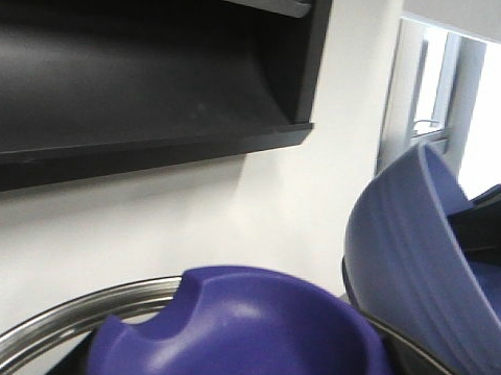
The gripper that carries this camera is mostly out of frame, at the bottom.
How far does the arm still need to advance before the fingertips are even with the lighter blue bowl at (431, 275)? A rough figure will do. Looking down the gripper's axis, the fingertips are behind the lighter blue bowl by 13 cm.
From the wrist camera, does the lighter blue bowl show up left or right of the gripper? The lighter blue bowl lies to the gripper's right.
